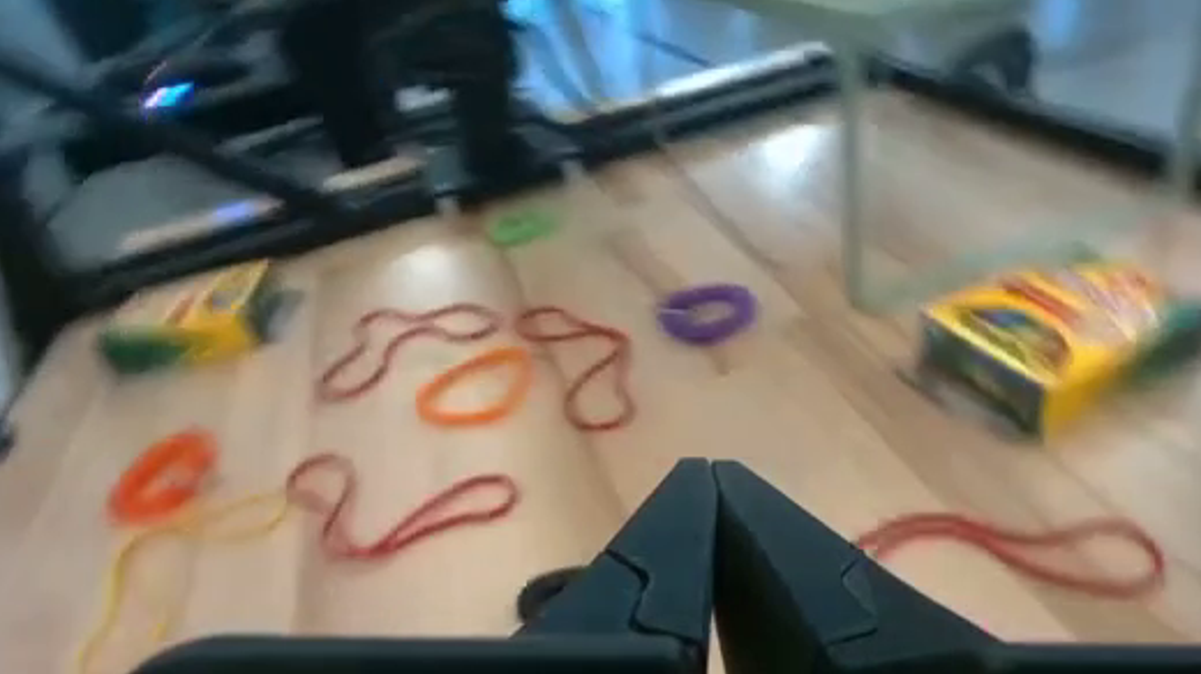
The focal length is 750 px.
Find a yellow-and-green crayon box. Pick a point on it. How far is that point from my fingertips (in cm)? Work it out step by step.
Where the fingertips would meet: pixel (722, 489), depth: about 10.9 cm
Yellow-and-green crayon box: pixel (1075, 328), depth: about 31.8 cm
Ahead = object depth - fingertip depth = 31.8 - 10.9 = 20.9 cm
Right of the fingertips: about 17.1 cm
Down from the fingertips: about -3.3 cm
Straight-line distance = sqrt(ahead^2 + right^2 + down^2) = sqrt(20.9^2 + 17.1^2 + (-3.3)^2) = 27.2 cm
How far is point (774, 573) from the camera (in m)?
0.071
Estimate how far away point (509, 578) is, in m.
0.295
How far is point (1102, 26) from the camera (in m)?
3.261
